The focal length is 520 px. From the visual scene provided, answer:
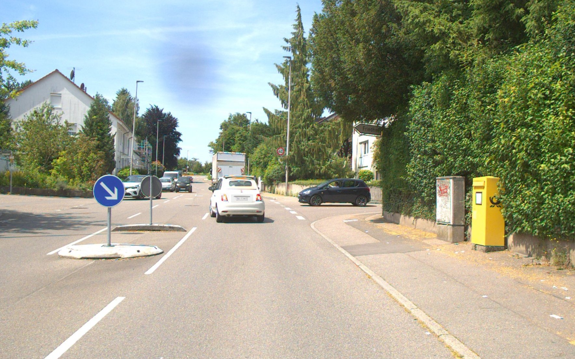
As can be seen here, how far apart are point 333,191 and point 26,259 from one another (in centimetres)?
2029

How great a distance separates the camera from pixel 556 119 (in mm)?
7949

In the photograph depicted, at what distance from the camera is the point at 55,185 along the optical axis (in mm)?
32138

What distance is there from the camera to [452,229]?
11057 mm

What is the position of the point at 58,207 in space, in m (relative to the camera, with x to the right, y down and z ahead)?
(-10.71, 1.25, 24.49)

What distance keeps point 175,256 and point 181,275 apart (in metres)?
2.02

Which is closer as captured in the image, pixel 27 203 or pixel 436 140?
pixel 436 140

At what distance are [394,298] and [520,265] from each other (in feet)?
9.09

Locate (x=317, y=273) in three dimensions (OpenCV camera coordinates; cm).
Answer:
(48, 143, 832)

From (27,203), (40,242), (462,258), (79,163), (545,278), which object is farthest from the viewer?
(79,163)

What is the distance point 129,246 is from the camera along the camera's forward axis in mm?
10165

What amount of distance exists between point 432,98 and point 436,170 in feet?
5.33

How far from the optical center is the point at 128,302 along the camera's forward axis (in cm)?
632

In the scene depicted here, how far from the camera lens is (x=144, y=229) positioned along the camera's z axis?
47.2 feet

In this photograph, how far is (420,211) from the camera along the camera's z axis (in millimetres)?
13607

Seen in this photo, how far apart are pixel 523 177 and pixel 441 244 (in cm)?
255

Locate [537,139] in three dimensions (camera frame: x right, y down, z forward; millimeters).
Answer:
(3913, -603, 8237)

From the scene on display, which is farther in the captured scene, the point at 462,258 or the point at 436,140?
the point at 436,140

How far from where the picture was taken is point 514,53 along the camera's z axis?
962cm

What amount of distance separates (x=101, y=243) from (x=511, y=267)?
8.55m

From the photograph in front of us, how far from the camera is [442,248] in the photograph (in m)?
10.2

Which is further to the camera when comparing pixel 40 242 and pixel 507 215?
pixel 40 242

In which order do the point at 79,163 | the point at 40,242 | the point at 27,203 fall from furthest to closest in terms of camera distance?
the point at 79,163
the point at 27,203
the point at 40,242
